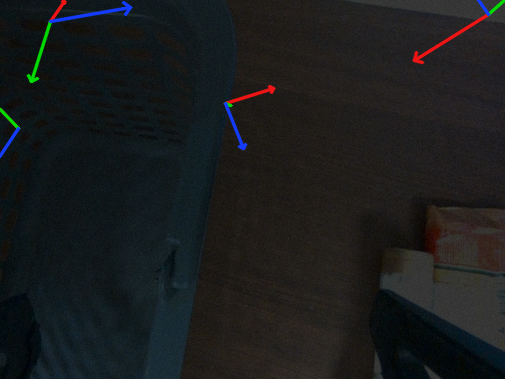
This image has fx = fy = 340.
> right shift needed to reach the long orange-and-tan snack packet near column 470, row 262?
yes
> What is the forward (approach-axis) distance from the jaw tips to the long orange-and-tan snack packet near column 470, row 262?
216 millimetres
